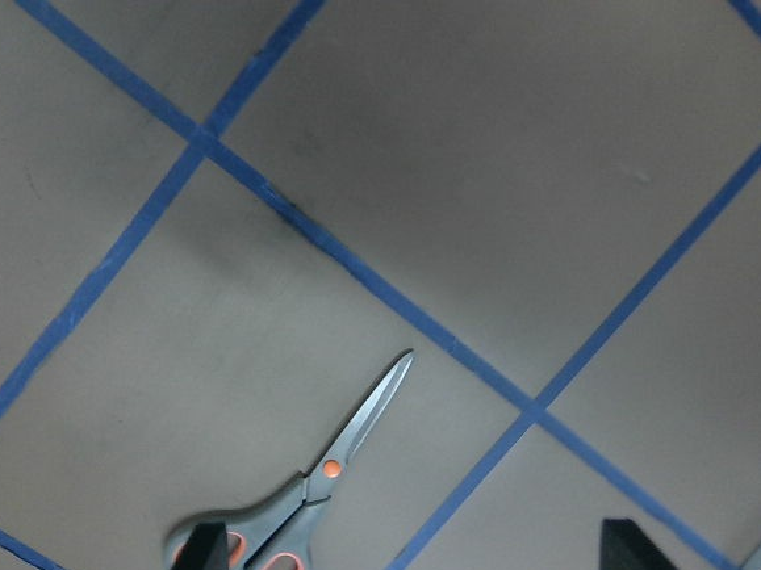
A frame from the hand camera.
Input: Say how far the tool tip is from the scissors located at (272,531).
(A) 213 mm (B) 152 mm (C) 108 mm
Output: (A)
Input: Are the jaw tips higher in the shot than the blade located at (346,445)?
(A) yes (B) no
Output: (B)
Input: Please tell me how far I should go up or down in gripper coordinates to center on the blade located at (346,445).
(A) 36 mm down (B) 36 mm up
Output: (A)
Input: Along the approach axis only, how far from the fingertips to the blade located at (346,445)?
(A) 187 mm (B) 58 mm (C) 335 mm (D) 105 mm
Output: (A)
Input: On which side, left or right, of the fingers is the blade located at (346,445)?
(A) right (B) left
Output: (B)
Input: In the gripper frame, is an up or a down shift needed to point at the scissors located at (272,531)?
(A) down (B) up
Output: (A)
